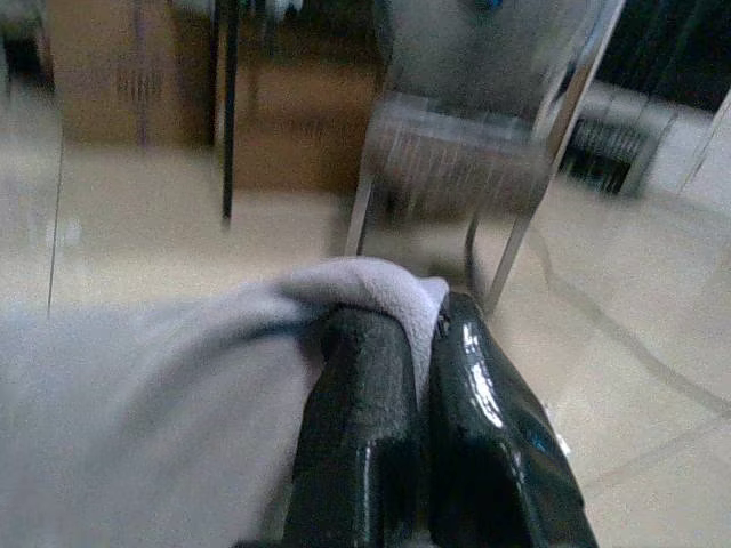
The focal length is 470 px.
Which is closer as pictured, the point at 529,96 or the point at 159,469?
the point at 159,469

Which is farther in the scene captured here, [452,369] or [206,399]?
[206,399]

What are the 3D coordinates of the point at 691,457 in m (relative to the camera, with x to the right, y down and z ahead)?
(0.629, 0.356, 0.913)

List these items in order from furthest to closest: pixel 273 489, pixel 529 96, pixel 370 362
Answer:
pixel 529 96
pixel 273 489
pixel 370 362

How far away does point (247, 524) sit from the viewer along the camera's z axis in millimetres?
90

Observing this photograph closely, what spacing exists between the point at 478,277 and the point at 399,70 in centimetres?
57.0

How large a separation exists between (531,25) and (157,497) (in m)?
1.08

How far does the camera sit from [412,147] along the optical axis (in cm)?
92.7

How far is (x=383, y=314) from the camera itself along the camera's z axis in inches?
3.13

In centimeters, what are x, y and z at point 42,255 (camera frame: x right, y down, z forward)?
(-73.6, -4.5, 104.8)

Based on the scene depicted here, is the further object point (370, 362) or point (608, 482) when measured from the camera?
point (608, 482)

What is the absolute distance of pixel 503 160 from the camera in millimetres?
929

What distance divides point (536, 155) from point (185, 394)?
0.95 meters

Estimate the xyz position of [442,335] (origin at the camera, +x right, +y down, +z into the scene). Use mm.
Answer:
(11, 9, 74)

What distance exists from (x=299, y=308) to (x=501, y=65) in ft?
3.45

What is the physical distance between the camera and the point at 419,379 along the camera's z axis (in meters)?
0.07

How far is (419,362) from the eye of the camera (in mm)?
72

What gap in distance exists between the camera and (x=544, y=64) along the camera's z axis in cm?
100.3

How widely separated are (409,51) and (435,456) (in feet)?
3.51

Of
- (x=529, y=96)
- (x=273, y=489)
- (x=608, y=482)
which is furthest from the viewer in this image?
(x=529, y=96)

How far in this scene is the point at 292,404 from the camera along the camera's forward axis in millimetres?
93

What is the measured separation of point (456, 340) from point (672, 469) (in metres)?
1.04

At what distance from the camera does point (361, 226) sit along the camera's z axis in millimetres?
1036
